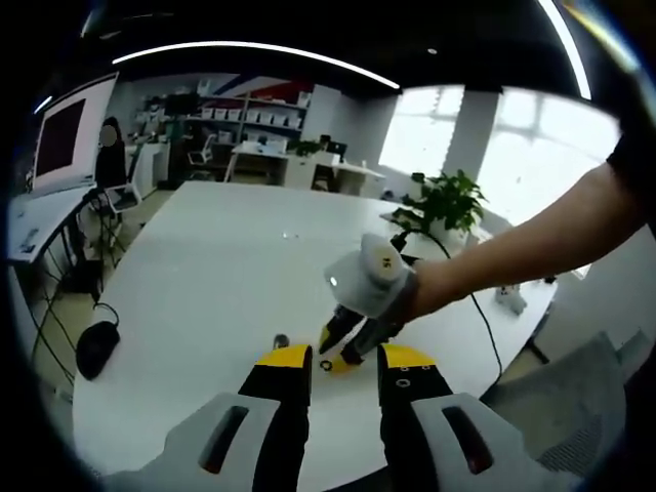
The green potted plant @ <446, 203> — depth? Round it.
89 cm.
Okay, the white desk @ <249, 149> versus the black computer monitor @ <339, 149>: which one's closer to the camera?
The white desk.
